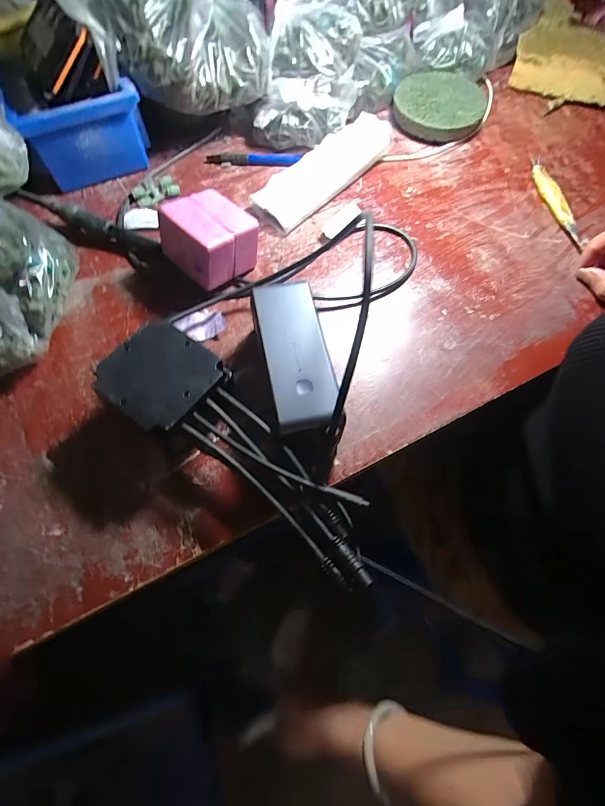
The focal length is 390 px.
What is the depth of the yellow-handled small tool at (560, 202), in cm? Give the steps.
Edges: (532, 161), (584, 247)
Actual size across the line of sight ≈ 11.0 cm
Size in the image = √((584 − 532)² + (247 − 161)²) = 100 px
Depth = focal length × actual size ÷ size in the image = 390 × 11.0 ÷ 100 = 42.9 cm
